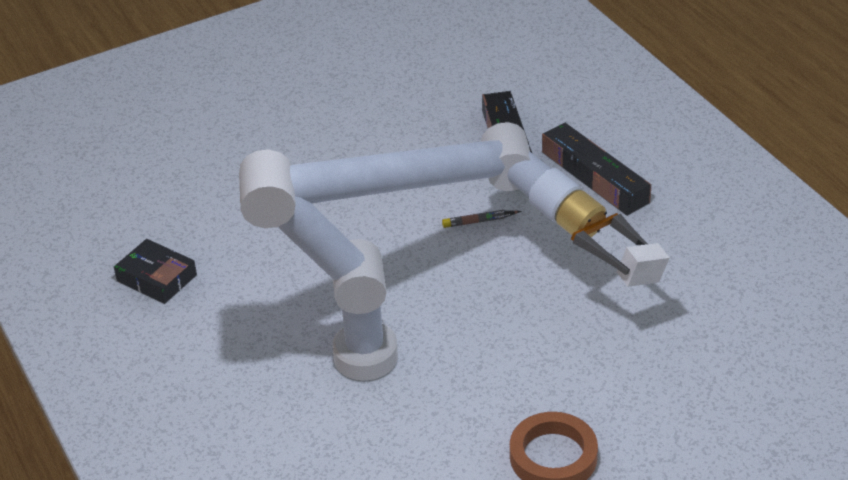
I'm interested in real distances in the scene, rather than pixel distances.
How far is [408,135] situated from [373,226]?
222mm

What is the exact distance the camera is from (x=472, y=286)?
7.280 feet

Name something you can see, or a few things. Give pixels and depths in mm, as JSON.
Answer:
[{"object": "block", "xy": [644, 264], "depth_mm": 2039}]

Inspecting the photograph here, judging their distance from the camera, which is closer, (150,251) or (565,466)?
(565,466)

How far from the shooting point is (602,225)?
211.1cm

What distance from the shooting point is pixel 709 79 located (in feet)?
13.166

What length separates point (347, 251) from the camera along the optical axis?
197.2cm

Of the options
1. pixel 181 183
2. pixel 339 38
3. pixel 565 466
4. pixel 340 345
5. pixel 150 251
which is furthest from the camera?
pixel 339 38

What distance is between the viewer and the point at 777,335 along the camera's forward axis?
212.2cm

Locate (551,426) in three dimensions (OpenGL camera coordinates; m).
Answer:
(0.161, -0.236, -1.998)

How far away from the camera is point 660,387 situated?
81.11 inches

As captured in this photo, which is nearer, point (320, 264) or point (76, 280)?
point (320, 264)

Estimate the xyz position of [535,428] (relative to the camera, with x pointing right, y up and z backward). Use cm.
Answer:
(14.1, -23.8, -199.1)

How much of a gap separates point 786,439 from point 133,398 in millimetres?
846

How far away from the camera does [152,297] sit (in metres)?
2.225

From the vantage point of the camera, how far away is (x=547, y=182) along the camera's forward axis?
211.7cm

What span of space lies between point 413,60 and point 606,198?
0.477 meters

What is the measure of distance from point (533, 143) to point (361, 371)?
1.839 ft
